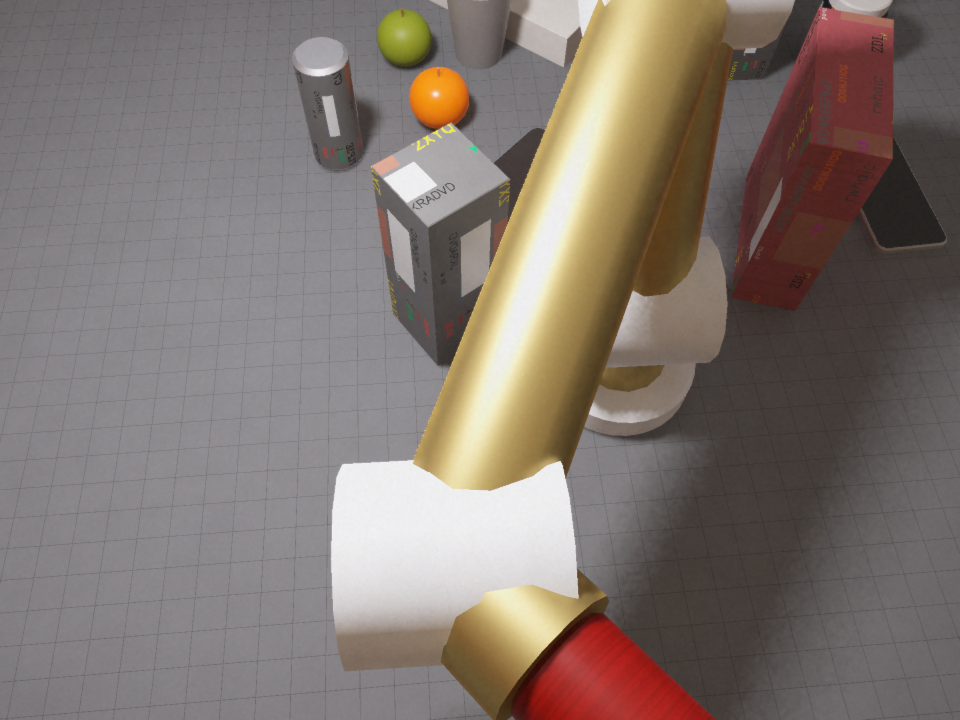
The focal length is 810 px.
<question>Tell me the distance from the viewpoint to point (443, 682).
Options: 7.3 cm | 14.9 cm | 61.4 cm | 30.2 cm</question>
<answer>61.4 cm</answer>
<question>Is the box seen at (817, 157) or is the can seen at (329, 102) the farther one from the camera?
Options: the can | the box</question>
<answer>the can</answer>
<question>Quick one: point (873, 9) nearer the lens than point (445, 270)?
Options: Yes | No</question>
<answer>No</answer>
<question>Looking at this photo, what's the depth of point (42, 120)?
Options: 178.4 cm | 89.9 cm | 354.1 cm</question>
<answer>89.9 cm</answer>
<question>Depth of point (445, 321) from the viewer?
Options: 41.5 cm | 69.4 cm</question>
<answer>69.4 cm</answer>
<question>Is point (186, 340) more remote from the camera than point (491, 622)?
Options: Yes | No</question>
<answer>Yes</answer>
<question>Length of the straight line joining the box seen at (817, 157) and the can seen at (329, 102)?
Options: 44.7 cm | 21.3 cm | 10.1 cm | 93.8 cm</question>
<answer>44.7 cm</answer>
